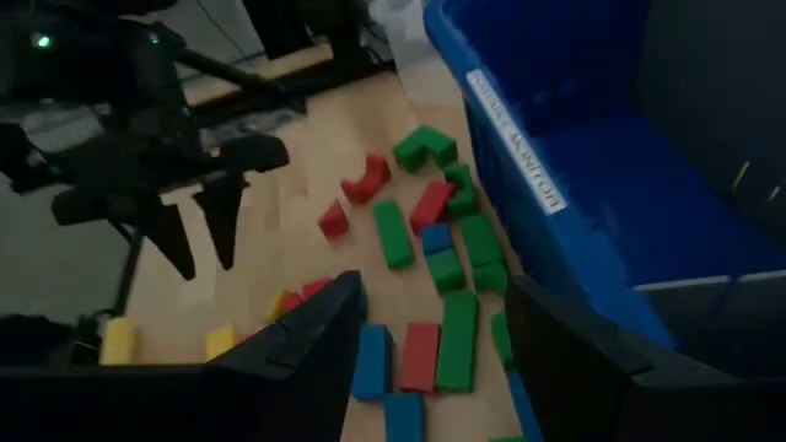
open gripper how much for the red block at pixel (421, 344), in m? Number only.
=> 0.030
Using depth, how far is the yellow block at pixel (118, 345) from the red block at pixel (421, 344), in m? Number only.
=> 0.325
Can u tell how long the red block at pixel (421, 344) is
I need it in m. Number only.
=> 0.059
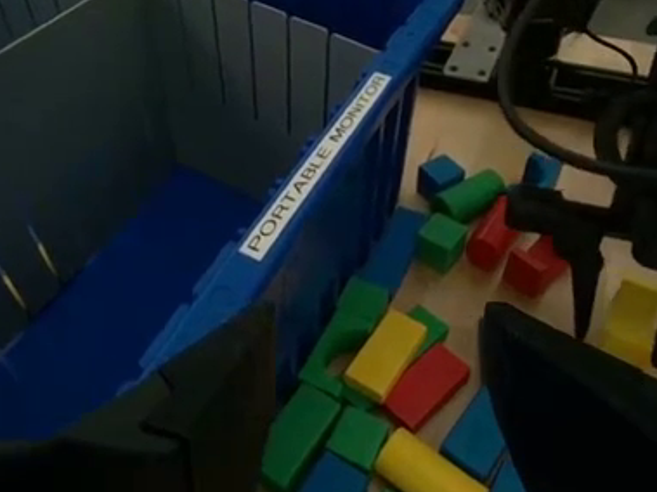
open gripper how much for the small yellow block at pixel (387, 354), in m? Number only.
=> 0.029
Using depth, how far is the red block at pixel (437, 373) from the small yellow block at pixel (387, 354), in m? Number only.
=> 0.037
